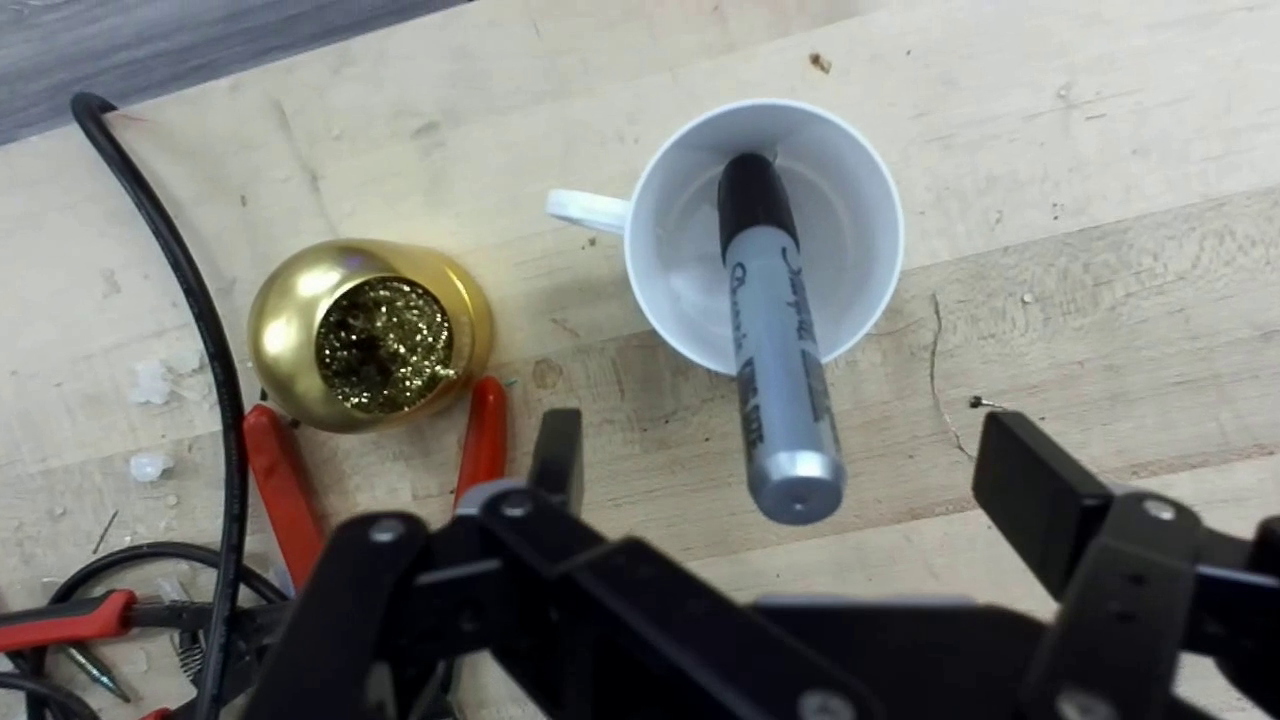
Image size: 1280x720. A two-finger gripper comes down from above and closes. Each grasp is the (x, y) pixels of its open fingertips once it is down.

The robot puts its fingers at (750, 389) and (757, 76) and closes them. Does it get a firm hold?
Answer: No

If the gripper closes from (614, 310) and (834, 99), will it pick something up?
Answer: Yes

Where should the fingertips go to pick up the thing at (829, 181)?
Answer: [[627, 318], [893, 153]]

